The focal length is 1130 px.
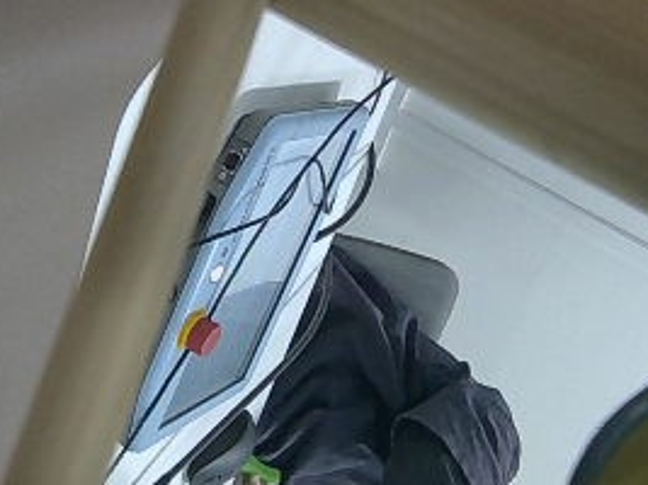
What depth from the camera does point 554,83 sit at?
118 mm

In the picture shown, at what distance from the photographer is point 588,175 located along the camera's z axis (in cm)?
12.6

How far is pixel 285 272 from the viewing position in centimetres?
100.6

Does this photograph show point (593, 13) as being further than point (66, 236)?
No

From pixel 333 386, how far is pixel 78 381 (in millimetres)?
1465

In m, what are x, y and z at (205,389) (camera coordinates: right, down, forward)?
(-0.103, 0.127, 0.968)

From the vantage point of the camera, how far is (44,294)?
1.404 ft

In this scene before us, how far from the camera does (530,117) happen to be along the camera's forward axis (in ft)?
0.403

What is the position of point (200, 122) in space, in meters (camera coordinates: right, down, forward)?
(-0.013, -0.013, 0.121)

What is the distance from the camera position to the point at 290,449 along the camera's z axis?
1572 mm

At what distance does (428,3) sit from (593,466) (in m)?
0.058

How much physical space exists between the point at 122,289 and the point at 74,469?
0.060 ft

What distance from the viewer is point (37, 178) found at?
0.376 meters

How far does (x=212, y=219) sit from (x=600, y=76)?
0.690 m

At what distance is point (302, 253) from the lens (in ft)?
3.332

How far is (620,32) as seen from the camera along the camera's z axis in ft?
0.378

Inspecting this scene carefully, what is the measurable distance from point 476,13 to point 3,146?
25.6cm

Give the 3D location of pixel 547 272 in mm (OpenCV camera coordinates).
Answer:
(480, 65, 2471)

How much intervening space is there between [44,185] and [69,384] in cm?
28.6
